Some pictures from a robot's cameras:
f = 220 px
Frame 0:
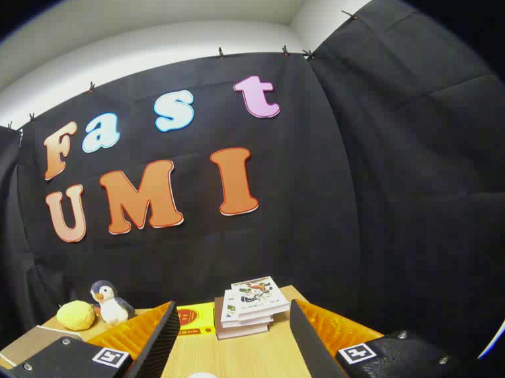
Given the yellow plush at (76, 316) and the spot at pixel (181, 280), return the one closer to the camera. the yellow plush at (76, 316)
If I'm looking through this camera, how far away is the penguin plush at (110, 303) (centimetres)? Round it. 53 centimetres
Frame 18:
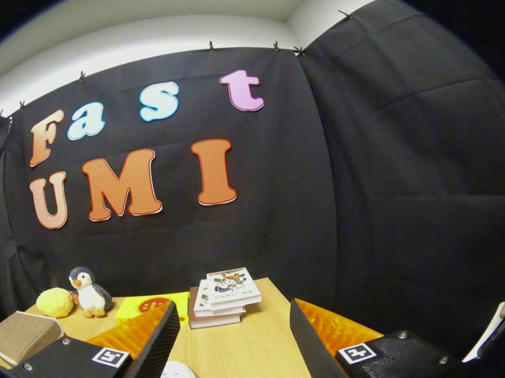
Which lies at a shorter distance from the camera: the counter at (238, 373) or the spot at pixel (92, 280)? the counter at (238, 373)
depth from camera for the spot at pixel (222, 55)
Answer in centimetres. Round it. 97 centimetres
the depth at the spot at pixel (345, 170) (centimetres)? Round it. 96 centimetres
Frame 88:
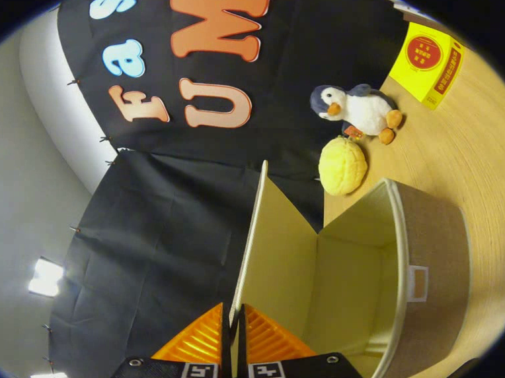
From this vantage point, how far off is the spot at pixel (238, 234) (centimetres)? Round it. 99 centimetres
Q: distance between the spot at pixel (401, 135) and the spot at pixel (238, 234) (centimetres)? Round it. 82 centimetres
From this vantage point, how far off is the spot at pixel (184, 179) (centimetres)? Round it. 112 centimetres
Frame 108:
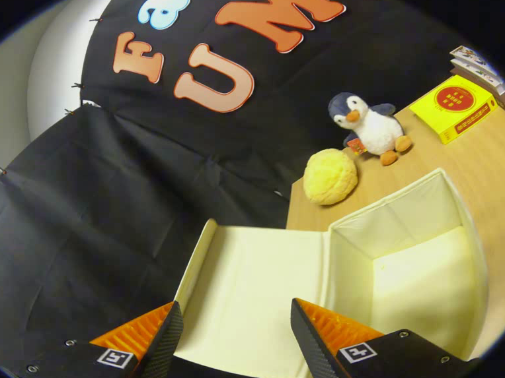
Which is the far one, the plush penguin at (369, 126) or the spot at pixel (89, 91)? the spot at pixel (89, 91)
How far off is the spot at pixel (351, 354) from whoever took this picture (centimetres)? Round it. 6 centimetres
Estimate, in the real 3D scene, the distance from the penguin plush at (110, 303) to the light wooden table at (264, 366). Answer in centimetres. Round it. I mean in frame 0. 57 centimetres
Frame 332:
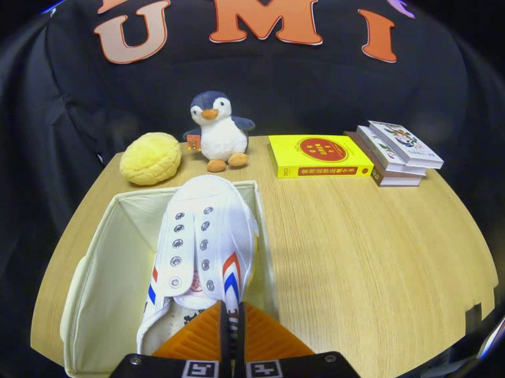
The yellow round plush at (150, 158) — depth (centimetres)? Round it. 45 centimetres
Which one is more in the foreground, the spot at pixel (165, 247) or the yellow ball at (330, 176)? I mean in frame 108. the yellow ball at (330, 176)
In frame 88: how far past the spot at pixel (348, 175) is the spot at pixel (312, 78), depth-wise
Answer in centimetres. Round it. 10 centimetres
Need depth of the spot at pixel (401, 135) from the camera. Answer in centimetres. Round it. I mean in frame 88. 40 centimetres
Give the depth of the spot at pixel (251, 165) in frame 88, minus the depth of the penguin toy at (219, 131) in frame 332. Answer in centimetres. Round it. 64 centimetres
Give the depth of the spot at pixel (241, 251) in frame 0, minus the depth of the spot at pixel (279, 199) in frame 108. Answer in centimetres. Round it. -20 centimetres
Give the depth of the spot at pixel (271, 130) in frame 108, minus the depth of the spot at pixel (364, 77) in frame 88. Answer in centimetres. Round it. 30 centimetres
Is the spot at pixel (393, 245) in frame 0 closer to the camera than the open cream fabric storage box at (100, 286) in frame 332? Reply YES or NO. NO
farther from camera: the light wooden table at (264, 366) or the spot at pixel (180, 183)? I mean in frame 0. the spot at pixel (180, 183)
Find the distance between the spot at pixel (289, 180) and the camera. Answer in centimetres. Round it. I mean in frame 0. 93 centimetres
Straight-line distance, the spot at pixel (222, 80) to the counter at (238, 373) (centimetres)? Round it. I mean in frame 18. 125 centimetres
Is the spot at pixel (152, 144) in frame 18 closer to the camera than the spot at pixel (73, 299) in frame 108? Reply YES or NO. NO
